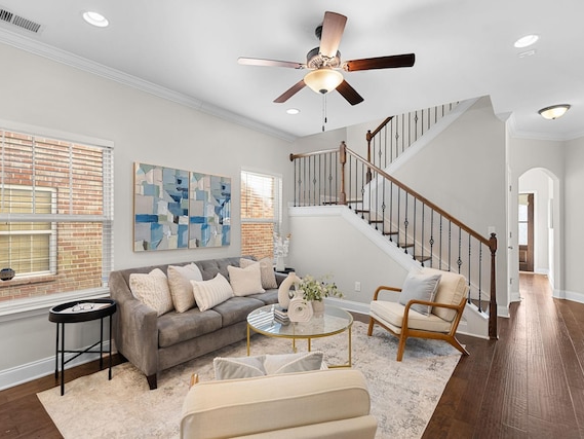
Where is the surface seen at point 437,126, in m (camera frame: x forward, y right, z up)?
(4.94, 2.32, 1.47)

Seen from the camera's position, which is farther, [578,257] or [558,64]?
[578,257]

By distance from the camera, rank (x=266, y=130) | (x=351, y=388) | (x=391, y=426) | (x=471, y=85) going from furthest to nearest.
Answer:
(x=266, y=130) → (x=471, y=85) → (x=391, y=426) → (x=351, y=388)

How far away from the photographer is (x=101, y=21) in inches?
96.2

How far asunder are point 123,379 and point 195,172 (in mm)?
2424

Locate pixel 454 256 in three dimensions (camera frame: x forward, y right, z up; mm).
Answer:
(4815, 2516, -571)

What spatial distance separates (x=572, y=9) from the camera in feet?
7.33

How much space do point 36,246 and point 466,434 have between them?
3.72 m

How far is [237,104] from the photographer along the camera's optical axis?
13.6ft

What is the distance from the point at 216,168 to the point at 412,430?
11.9 ft

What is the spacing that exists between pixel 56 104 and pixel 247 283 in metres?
2.66

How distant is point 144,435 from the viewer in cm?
202

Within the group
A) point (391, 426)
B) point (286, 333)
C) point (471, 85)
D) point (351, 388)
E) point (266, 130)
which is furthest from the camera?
point (266, 130)

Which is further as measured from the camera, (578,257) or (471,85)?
(578,257)

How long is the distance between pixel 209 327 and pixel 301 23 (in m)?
2.75

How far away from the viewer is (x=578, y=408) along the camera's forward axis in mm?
2302

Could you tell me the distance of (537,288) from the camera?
20.9 ft

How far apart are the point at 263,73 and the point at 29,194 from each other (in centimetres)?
245

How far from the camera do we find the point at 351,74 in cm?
331

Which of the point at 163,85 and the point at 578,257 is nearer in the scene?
the point at 163,85

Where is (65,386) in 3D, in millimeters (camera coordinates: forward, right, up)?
(2632, -1901, -1393)

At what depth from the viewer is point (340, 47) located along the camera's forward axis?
9.21 feet

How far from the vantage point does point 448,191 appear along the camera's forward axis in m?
4.87
